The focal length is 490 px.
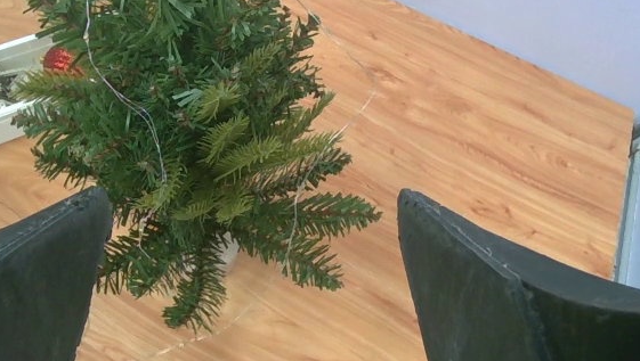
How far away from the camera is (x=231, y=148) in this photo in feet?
0.77

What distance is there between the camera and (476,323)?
98mm

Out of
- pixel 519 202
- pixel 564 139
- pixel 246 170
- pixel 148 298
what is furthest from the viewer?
pixel 564 139

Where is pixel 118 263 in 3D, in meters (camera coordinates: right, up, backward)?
(-0.127, -0.052, -0.300)

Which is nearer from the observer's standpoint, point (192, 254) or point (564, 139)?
point (192, 254)

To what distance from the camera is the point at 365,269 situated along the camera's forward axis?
1.895ft

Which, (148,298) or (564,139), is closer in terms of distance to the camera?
(148,298)

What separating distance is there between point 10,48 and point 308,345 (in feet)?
1.58

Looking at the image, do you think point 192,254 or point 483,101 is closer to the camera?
point 192,254

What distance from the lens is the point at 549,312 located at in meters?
0.07

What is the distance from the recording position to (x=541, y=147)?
2.309ft

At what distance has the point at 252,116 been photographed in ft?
0.77

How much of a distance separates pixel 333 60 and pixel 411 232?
23.06 inches

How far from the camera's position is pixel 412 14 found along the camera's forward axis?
30.14 inches

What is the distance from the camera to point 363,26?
73.3 centimetres

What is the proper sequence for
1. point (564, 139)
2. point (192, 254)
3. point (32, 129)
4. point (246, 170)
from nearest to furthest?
point (246, 170), point (32, 129), point (192, 254), point (564, 139)

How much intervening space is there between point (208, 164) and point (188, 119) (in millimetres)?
39

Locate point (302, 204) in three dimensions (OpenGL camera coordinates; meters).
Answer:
(-0.013, -0.017, -0.352)

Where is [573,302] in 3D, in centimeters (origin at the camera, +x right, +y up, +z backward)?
(3.3, -1.6, -6.8)

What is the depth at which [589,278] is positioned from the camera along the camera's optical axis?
0.09m

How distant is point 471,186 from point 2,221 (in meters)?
0.56

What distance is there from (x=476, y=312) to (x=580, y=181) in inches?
26.56
